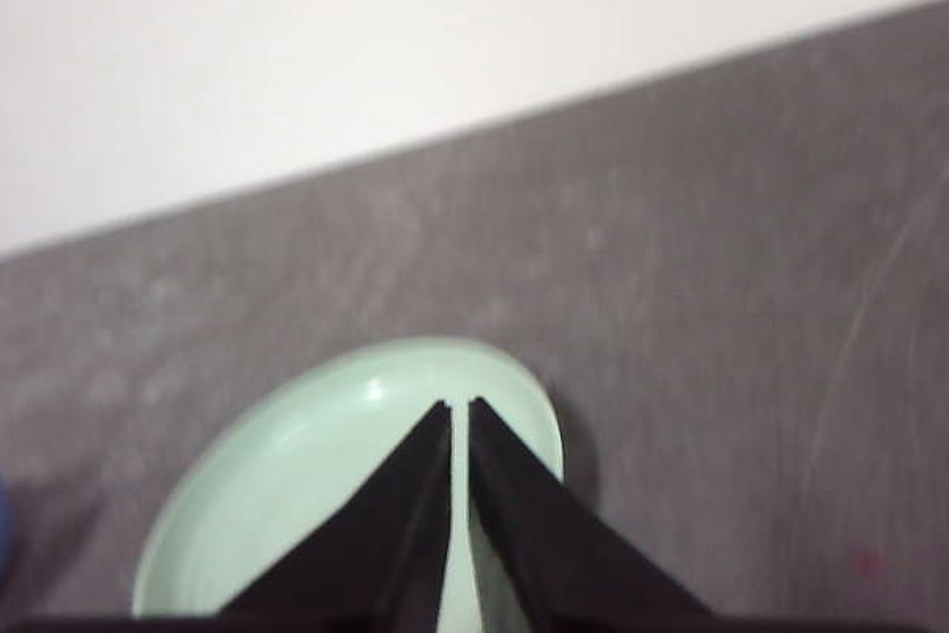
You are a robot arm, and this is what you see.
> Camera distance of the green plate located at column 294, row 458?
A) 38.5 centimeters B) 74.0 centimeters C) 20.0 centimeters
A)
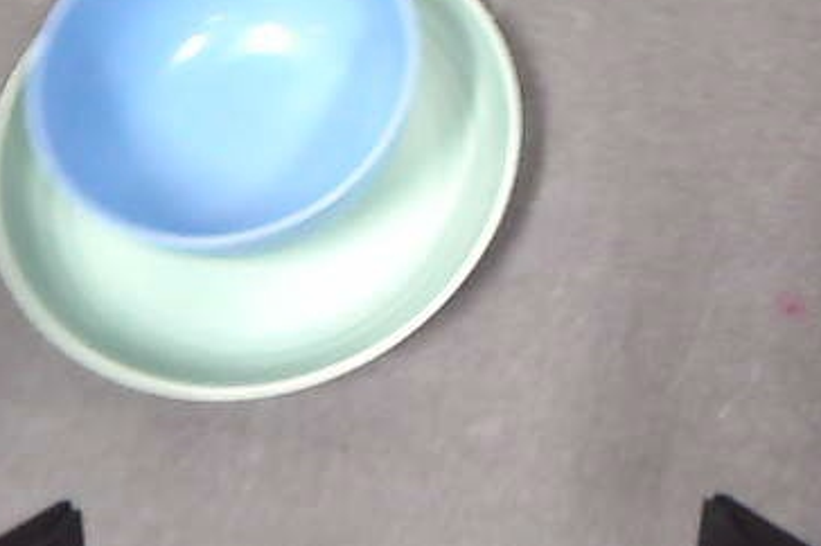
> Camera distance of the green plate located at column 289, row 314?
A) 79.2 centimeters B) 37.3 centimeters C) 168.4 centimeters D) 358.0 centimeters
B)
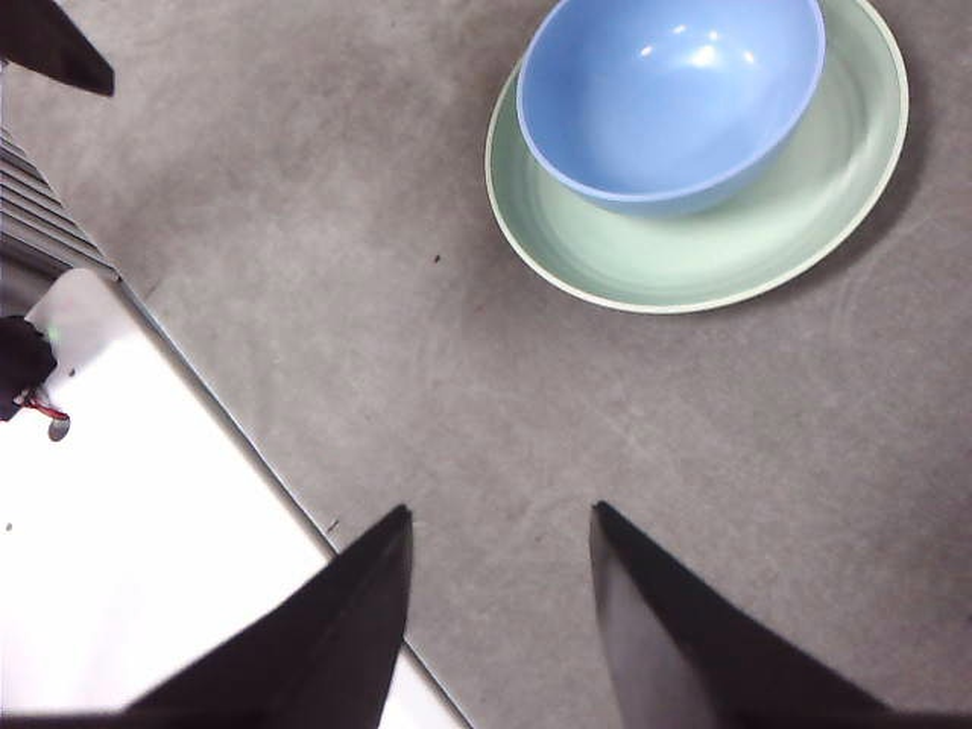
> Camera distance of the green plate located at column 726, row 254?
A) 33.2 centimeters B) 20.9 centimeters
A)
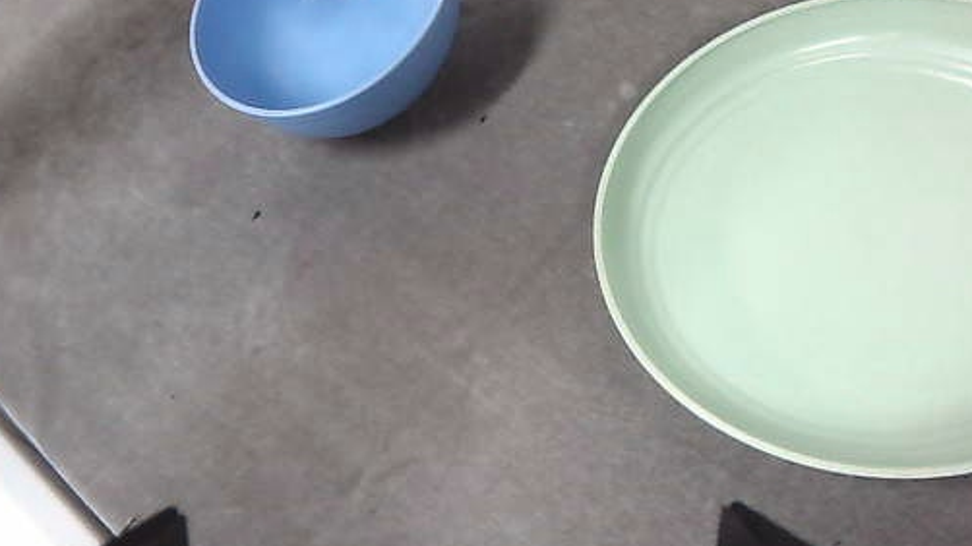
> Camera distance of the green plate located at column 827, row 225?
A) 34.3 centimeters B) 19.7 centimeters
A)
